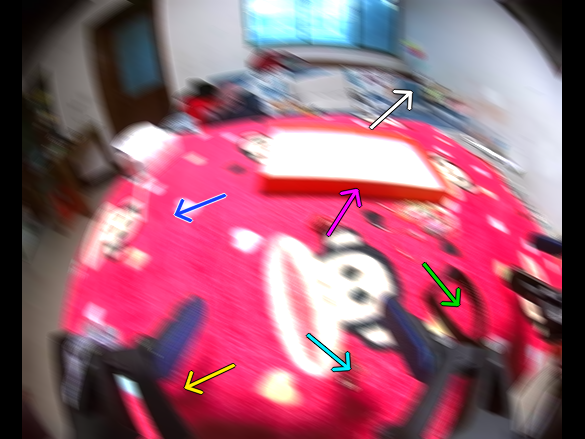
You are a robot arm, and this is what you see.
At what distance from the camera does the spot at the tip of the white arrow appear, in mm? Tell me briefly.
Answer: About 1628 mm from the camera.
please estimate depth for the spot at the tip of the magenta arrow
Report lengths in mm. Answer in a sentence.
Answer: It's roughly 269 mm from the lens.
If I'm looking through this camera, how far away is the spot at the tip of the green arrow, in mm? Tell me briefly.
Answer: Roughly 165 mm.
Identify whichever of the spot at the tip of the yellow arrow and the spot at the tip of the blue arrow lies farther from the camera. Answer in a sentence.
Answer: The spot at the tip of the blue arrow is further away.
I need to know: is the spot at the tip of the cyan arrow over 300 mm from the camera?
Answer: No.
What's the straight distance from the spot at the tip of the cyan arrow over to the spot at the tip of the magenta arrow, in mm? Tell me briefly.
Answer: Approximately 217 mm.
